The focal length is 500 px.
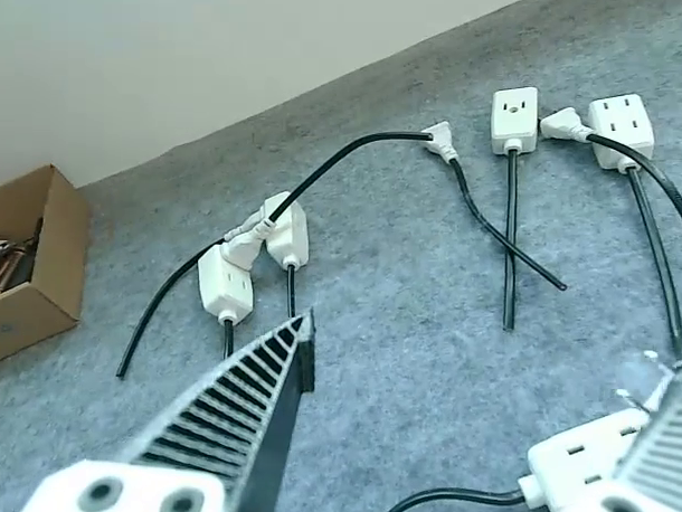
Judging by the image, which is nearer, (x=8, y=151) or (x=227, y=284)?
(x=227, y=284)

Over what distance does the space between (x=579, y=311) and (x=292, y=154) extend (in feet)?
0.839

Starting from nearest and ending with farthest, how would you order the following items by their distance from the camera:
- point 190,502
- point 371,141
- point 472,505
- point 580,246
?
point 190,502 → point 472,505 → point 580,246 → point 371,141

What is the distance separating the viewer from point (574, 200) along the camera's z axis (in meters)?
0.306

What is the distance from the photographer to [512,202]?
0.313m

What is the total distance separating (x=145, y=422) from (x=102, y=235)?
19.7 cm

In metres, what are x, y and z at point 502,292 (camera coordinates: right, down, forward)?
(0.089, 0.020, 0.280)

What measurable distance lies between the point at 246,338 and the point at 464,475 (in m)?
0.148

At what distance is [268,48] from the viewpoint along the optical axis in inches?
17.45

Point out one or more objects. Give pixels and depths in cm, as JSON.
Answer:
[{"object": "white outlet socket", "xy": [577, 468], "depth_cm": 19.9}]

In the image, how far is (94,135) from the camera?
455 mm

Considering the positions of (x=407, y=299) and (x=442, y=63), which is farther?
(x=442, y=63)

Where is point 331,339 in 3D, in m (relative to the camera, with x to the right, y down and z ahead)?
(-0.006, 0.048, 0.293)

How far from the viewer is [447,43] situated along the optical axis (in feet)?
1.506

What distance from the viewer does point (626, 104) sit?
0.316 m

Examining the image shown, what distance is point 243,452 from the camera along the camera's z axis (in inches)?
3.42

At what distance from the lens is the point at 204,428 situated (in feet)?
0.290

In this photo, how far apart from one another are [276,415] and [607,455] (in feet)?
0.527
